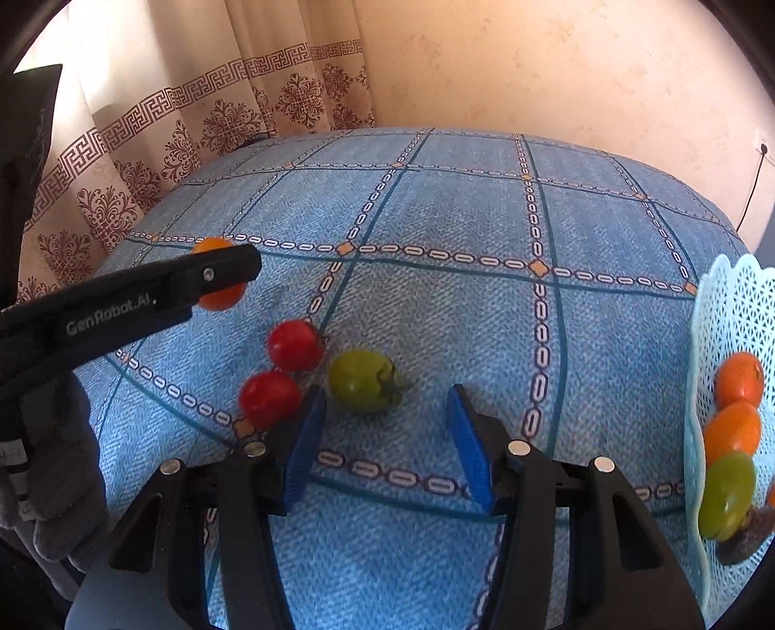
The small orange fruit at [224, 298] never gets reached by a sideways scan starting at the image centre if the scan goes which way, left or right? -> Right.
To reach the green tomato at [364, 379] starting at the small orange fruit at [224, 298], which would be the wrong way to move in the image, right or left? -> Left.
